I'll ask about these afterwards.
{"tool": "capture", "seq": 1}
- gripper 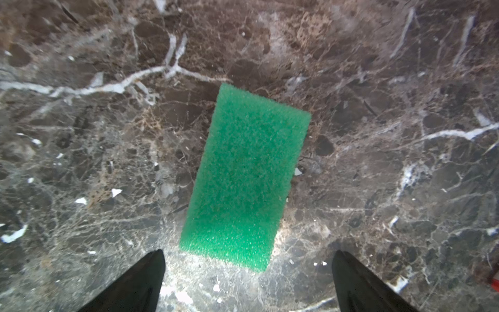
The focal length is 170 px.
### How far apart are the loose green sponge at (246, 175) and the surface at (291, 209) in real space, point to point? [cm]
~6.1 cm.

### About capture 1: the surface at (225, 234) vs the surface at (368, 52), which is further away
The surface at (368, 52).

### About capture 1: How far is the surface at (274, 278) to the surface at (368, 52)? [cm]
~19.8 cm.

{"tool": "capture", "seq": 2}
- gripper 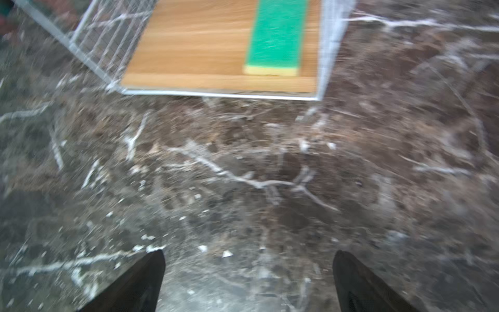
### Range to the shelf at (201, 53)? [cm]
~26.5 cm.

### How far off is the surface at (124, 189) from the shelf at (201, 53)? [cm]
~21.2 cm.

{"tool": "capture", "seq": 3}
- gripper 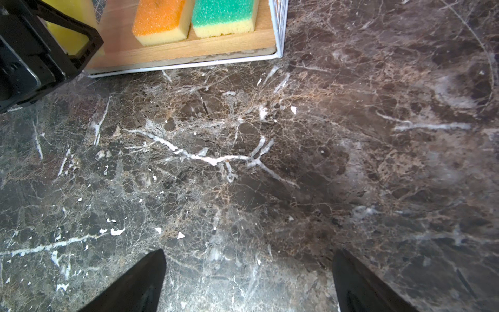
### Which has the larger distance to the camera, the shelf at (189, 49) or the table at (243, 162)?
The shelf.

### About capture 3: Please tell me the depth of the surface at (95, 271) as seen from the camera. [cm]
~20.0 cm.

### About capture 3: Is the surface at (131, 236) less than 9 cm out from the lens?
No.

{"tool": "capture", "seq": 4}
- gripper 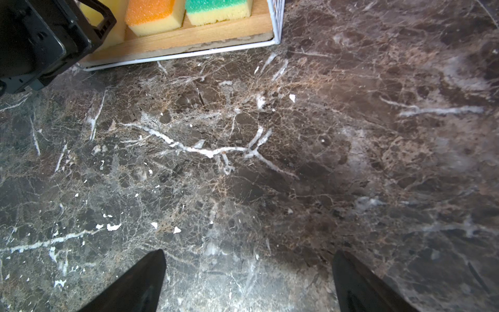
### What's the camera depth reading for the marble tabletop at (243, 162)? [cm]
~16.8 cm.

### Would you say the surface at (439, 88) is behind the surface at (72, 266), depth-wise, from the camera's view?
No.

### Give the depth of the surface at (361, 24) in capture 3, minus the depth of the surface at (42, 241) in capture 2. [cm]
-5.7 cm.

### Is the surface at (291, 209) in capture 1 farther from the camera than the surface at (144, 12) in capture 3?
No.

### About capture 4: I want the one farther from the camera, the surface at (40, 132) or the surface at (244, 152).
The surface at (40, 132).

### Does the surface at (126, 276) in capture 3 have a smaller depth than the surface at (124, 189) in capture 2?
Yes.

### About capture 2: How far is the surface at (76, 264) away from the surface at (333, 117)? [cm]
~35.7 cm.

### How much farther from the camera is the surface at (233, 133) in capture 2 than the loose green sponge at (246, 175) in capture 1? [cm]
11.8 cm.

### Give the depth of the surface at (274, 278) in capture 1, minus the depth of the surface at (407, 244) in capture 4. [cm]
3.3 cm.

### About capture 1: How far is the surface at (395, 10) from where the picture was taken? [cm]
~14.6 cm.

